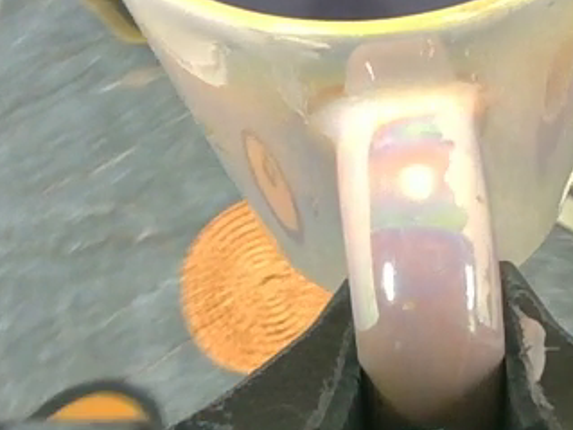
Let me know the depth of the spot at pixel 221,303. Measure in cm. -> 43.5
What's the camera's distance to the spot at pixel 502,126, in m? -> 0.109
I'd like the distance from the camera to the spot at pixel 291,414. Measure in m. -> 0.082
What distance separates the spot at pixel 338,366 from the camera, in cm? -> 9.6
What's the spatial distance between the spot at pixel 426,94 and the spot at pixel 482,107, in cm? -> 1.0
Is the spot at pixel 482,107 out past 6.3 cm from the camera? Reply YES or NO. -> YES
